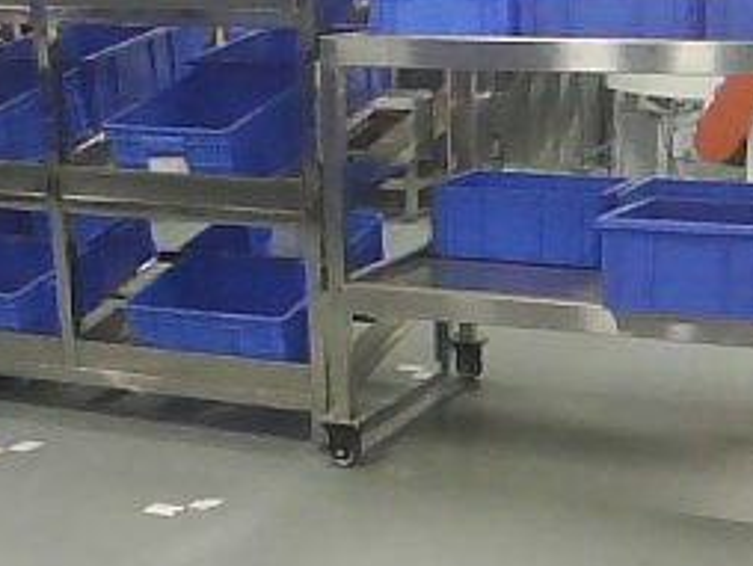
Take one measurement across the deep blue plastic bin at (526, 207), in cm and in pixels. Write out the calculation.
Physical span ≈ 17.4 cm
Opposite edges: (523, 263), (529, 174)
Span in the image = √((529 − 523)² + (263 − 174)²) = 89 px
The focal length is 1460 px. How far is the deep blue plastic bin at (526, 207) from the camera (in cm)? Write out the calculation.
Depth = focal length × physical span / span in the image = 1460 × 17.4 / 89 = 285.4 cm
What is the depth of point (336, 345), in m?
2.780
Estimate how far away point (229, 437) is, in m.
3.043
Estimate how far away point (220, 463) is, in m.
2.898
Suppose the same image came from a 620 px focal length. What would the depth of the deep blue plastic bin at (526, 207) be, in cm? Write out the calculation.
Depth = focal length × physical span / span in the image = 620 × 17.4 / 89 = 121.2 cm
